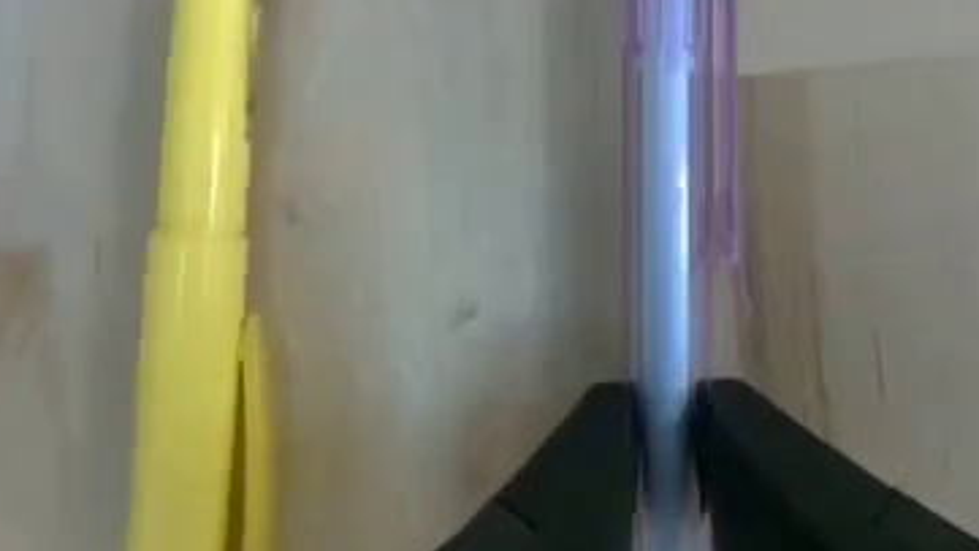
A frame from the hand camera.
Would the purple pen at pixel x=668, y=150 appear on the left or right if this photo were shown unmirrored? Right.
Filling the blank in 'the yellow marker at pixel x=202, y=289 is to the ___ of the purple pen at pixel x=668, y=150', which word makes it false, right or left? Right.
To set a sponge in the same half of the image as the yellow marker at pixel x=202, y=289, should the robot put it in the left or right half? Left.
